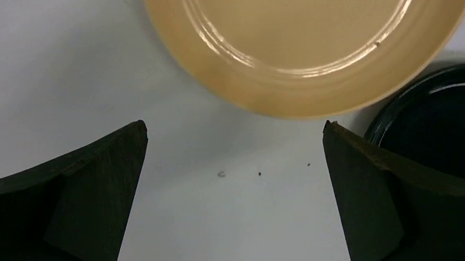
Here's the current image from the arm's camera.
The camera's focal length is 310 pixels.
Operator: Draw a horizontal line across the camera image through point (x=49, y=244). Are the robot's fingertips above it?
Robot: yes
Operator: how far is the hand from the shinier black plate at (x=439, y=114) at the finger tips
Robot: 17.3 cm
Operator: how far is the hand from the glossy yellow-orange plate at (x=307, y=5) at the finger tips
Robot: 10.3 cm
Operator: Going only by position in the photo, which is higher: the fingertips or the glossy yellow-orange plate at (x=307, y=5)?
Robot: the glossy yellow-orange plate at (x=307, y=5)
